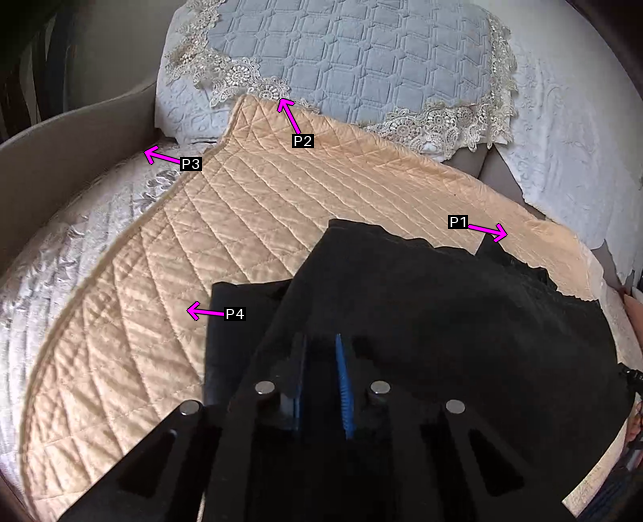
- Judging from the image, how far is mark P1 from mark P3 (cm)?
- 68.5 centimetres.
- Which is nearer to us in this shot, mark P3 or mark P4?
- Mark P4.
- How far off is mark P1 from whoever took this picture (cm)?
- 37.0 centimetres.
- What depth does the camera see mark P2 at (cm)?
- 33.9 centimetres.
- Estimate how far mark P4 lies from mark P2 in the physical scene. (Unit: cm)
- 38.1 centimetres.
